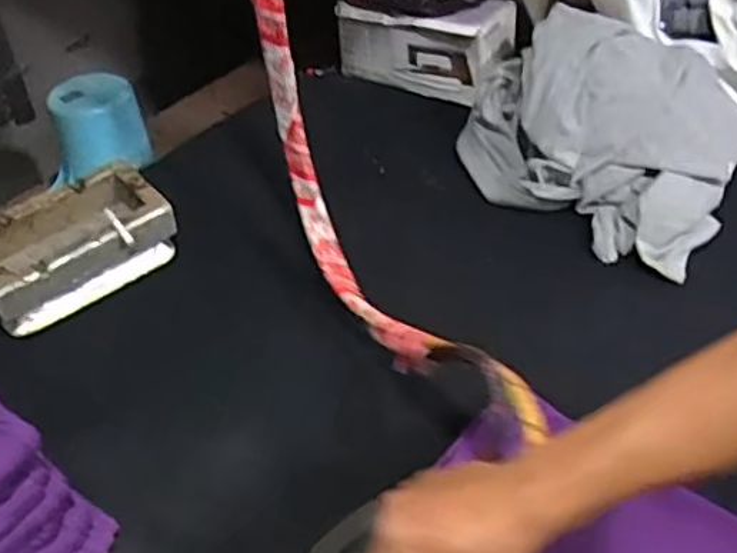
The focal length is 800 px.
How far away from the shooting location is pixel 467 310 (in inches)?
44.76

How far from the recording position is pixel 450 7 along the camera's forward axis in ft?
3.680

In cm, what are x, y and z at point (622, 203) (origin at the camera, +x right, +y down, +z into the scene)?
(30.2, -8.7, 95.9)

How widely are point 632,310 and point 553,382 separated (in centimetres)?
15.7

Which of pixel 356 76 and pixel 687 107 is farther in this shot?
pixel 356 76

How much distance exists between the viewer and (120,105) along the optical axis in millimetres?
1040

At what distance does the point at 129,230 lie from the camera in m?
0.879

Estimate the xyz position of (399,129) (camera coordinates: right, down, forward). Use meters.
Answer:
(0.043, -0.206, 1.110)

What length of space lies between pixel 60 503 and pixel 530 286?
67.8 cm

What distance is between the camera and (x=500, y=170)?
1007 mm

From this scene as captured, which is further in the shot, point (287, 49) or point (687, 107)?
point (687, 107)

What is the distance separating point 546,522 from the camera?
476 mm

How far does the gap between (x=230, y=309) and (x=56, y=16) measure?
0.747 m

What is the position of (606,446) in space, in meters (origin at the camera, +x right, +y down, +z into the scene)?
(0.140, 0.100, 0.479)

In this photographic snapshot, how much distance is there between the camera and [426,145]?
1.086 meters

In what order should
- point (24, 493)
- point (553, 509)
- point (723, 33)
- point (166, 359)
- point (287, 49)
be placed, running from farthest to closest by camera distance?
point (723, 33)
point (166, 359)
point (287, 49)
point (24, 493)
point (553, 509)

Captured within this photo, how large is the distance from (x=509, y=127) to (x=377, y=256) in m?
0.252

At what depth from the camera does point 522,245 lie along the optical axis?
3.473ft

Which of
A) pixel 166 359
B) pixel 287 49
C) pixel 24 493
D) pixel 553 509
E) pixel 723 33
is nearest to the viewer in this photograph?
pixel 553 509

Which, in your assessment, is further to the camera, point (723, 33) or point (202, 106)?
point (202, 106)

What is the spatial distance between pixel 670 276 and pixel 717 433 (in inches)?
18.63

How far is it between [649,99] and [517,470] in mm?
625

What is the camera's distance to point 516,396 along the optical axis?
0.594m
